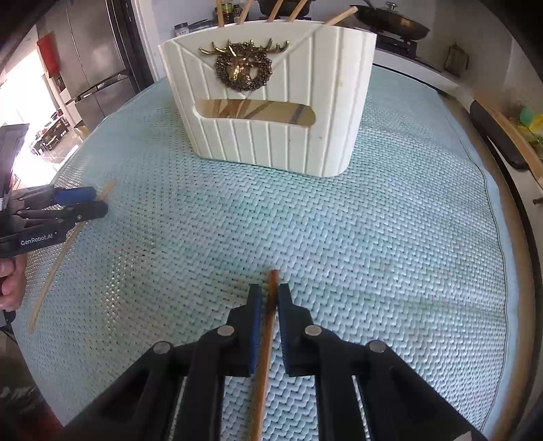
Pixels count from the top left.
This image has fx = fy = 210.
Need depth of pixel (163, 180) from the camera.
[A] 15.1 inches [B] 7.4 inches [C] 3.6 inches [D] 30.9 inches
B
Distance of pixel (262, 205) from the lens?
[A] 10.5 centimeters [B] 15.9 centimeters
B
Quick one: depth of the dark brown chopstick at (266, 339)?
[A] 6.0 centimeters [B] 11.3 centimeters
B
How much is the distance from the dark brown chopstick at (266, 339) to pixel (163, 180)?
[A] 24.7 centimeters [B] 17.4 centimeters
B
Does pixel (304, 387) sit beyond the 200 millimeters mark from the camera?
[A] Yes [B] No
B
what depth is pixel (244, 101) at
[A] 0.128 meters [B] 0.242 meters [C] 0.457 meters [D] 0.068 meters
A
